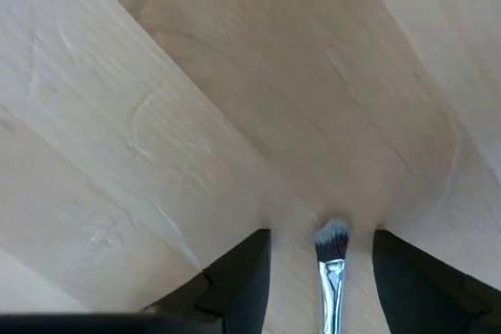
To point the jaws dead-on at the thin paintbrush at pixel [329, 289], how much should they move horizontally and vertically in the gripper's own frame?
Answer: right 0.2 cm and down 1.7 cm
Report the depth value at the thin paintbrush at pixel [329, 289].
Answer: roughly 11.5 cm
